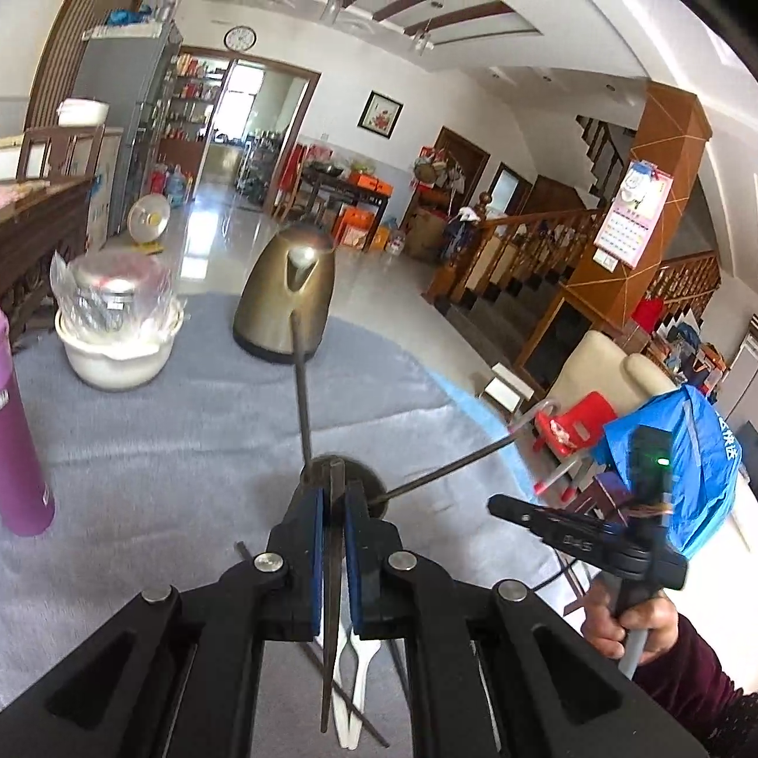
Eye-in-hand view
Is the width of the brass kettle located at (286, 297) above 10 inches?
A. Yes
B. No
B
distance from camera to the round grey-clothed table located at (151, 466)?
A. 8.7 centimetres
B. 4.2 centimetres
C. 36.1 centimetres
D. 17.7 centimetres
C
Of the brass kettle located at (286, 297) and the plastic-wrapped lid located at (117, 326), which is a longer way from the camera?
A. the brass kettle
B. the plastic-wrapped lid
A
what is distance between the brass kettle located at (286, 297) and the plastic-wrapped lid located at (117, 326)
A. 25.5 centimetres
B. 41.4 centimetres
A
